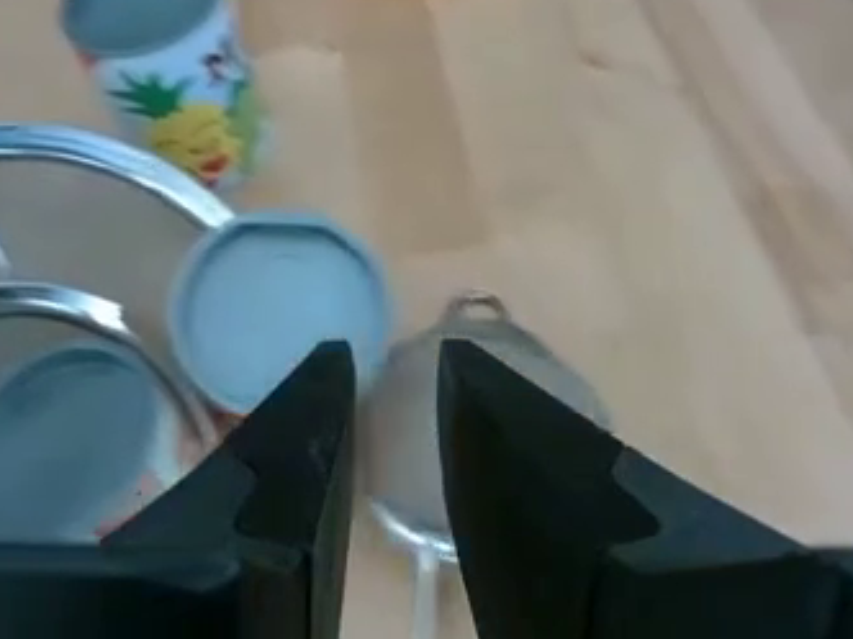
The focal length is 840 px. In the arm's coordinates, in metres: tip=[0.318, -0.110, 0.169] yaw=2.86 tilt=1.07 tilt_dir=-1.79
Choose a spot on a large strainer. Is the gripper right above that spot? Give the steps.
Large strainer: at (96, 216)
Where the gripper would land: below the picture
Error right in the picture: about -0.097 m
Error up in the picture: about 0.131 m
Picture right, in the arm's axes = (cos(yaw), sin(yaw)) = (cos(2.86), sin(2.86)) = (-0.961, 0.278)
Picture up, in the arm's axes = (-sin(yaw), cos(yaw)) = (-0.278, -0.961)
Move = error right * picture right + error up * picture up = -0.097 * (-0.961, 0.278) + 0.131 * (-0.278, -0.961) = (0.057, -0.153) m
Target = tip + move = (0.318, -0.110) + (0.057, -0.153) = (0.375, -0.263) m
Length of the move = sqrt(0.057^2 + (-0.153)^2) = 0.163 m
Lined up (within 0.02 m)? 0.163 >= 0.02, so no
